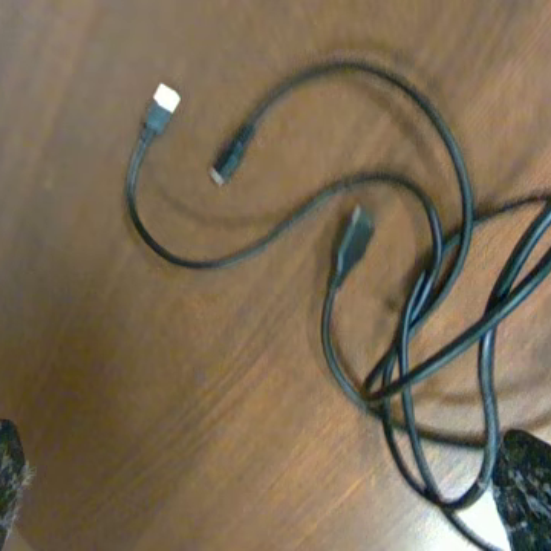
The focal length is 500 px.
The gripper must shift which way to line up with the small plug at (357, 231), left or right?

right

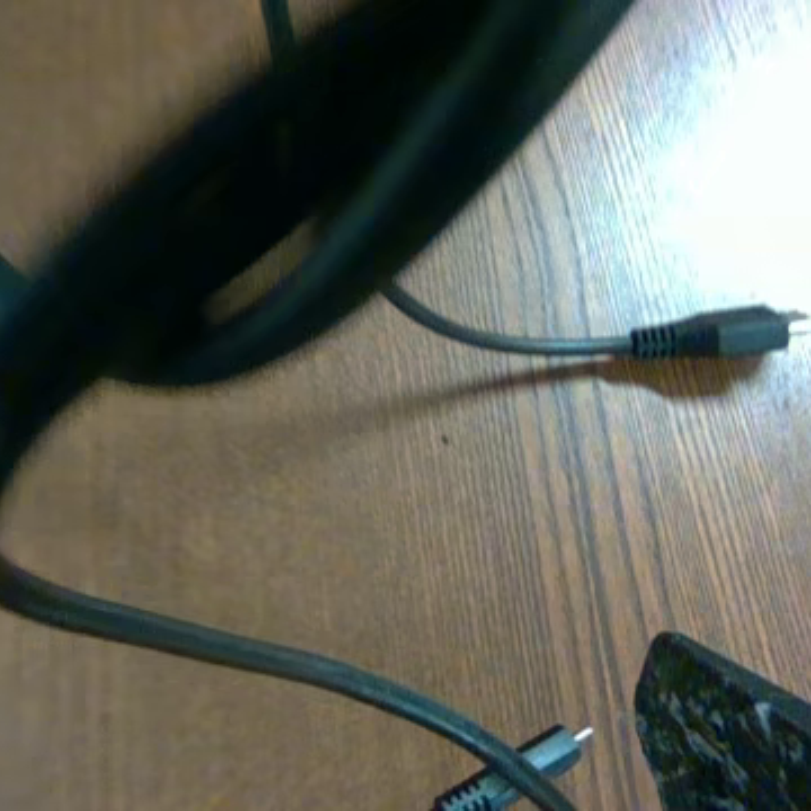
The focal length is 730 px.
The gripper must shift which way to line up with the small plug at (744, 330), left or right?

right

